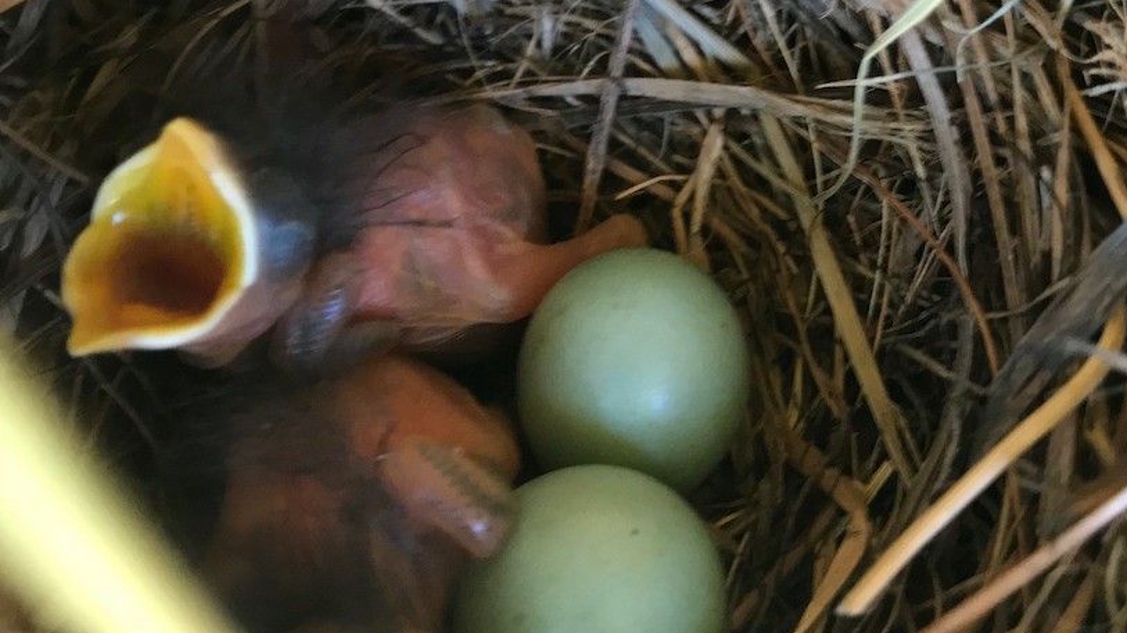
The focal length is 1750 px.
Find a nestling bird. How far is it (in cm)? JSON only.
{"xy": [322, 240], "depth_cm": 11.8}
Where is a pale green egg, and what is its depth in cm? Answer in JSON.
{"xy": [592, 605], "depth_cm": 10.3}
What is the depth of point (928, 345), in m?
0.118
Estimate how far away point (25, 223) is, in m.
0.113
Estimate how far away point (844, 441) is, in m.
0.118
